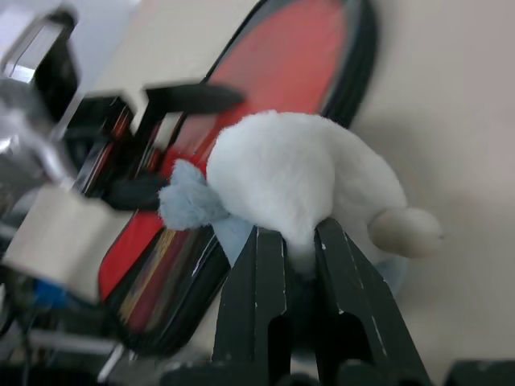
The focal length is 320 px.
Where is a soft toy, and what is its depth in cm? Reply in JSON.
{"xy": [285, 170], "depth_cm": 8.4}
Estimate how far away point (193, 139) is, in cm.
22.8
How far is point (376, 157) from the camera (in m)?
0.106
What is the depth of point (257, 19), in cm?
27.0
